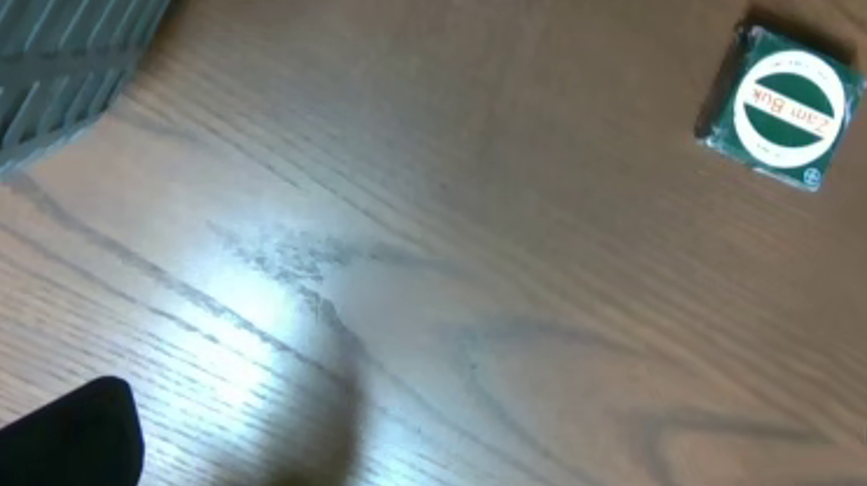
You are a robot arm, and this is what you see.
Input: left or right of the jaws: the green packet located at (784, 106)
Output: right
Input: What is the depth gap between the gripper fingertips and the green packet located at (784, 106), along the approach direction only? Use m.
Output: 0.265
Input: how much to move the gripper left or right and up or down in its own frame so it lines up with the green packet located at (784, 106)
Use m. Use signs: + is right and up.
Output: [0.135, -0.065]
